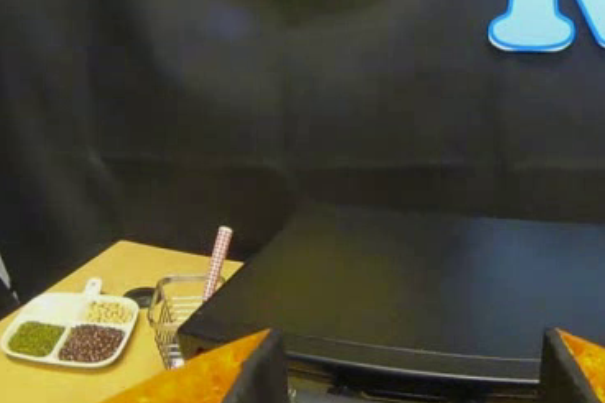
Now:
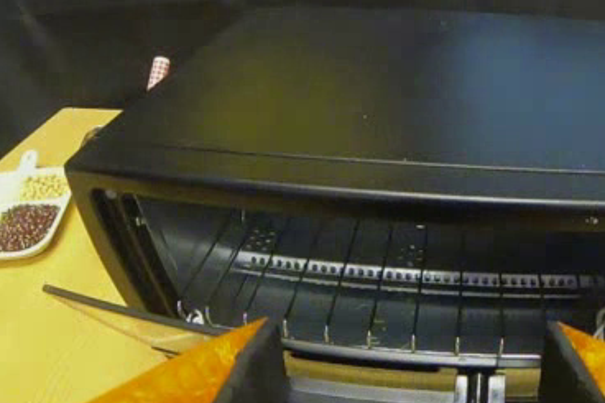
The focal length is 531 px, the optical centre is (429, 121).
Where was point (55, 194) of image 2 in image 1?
[119, 320]
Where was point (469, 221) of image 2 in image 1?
[462, 395]
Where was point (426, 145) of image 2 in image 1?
[438, 343]
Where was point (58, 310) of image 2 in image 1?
out of view
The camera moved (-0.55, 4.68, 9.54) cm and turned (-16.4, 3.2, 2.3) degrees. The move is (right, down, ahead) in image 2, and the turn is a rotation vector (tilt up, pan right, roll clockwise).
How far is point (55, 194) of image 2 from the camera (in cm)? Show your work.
Match in image 1: (119, 320)
Lens distortion: too large to triangulate
Depth by eye ≈ 38.3 cm
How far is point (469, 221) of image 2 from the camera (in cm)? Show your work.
Match in image 1: (462, 395)
Lens distortion: too large to triangulate
Depth by eye ≈ 16.5 cm
